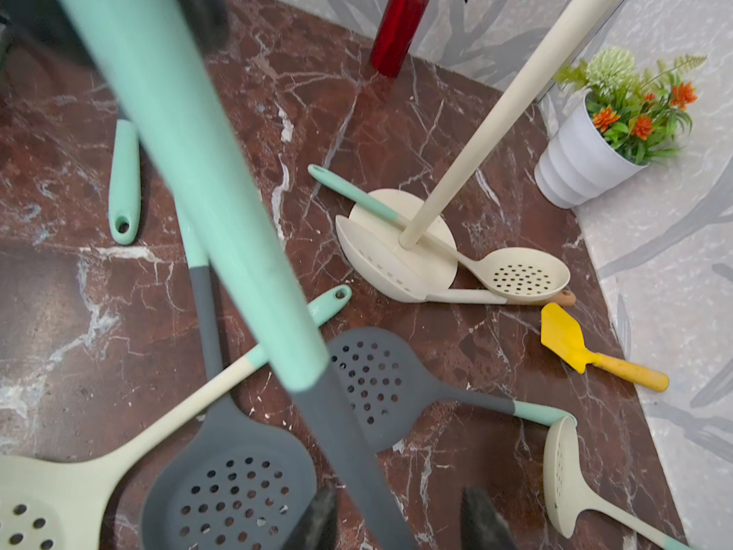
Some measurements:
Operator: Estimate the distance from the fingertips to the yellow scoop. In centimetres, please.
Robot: approximately 39.3cm
